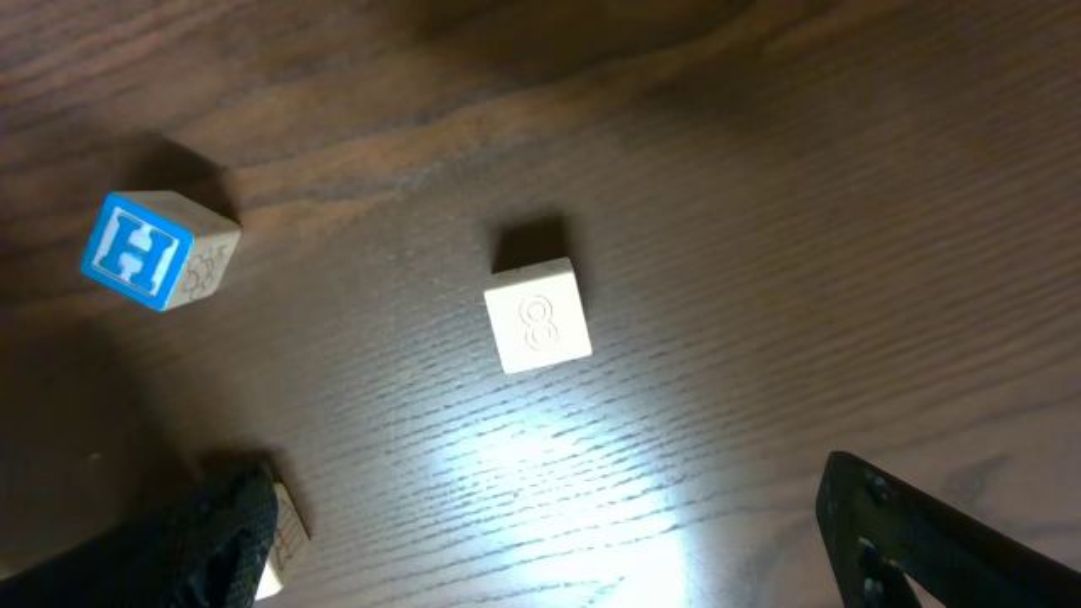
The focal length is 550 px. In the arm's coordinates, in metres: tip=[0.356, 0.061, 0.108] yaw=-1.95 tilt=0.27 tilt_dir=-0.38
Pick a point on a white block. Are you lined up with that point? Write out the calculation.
White block: at (531, 296)
Where the gripper would land: (536, 363)
Error right in the picture ≈ -0.003 m
Error up in the picture ≈ 0.023 m
Picture right, in the arm's axes = (cos(yaw), sin(yaw)) = (cos(-1.95), sin(-1.95)) = (-0.370, -0.929)
Picture up, in the arm's axes = (-sin(yaw), cos(yaw)) = (0.929, -0.370)
Move = error right * picture right + error up * picture up = -0.003 * (-0.370, -0.929) + 0.023 * (0.929, -0.370) = (0.022, -0.006) m
Target = tip + move = (0.356, 0.061) + (0.022, -0.006) = (0.378, 0.055) m
Length of the move = sqrt(0.022^2 + (-0.006)^2) = 0.023 m
Lined up (within 0.02 m)? 0.023 >= 0.02, so no
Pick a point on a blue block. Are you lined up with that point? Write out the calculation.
Blue block: at (141, 245)
Where the gripper would land: (536, 363)
Error right in the picture ≈ -0.129 m
Error up in the picture ≈ 0.038 m
Picture right, in the arm's axes = (cos(yaw), sin(yaw)) = (cos(-1.95), sin(-1.95)) = (-0.370, -0.929)
Picture up, in the arm's axes = (-sin(yaw), cos(yaw)) = (0.929, -0.370)
Move = error right * picture right + error up * picture up = -0.129 * (-0.370, -0.929) + 0.038 * (0.929, -0.370) = (0.083, 0.106) m
Target = tip + move = (0.356, 0.061) + (0.083, 0.106) = (0.439, 0.167) m
Length of the move = sqrt(0.083^2 + 0.106^2) = 0.135 m
Lined up (within 0.02 m)? 0.135 >= 0.02, so no
